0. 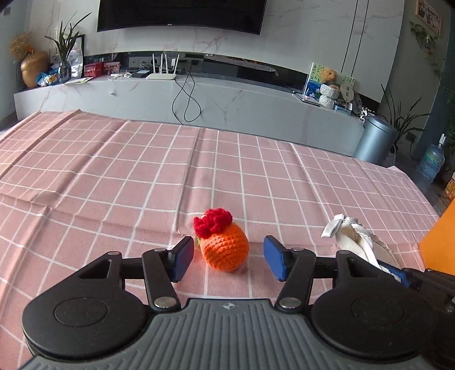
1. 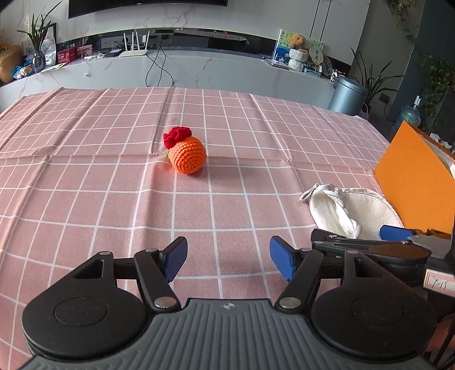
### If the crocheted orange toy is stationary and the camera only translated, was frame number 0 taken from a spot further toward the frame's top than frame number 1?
Yes.

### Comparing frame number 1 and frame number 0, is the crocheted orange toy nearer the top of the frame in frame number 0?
No.

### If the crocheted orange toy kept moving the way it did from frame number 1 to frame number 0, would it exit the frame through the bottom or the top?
The bottom.

